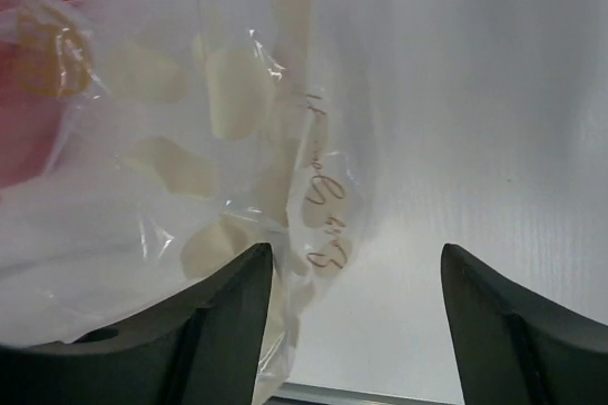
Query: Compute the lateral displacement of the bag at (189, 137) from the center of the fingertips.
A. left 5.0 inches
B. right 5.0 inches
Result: A.
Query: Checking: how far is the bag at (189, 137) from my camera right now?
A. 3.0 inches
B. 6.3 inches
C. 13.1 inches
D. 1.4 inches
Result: C.
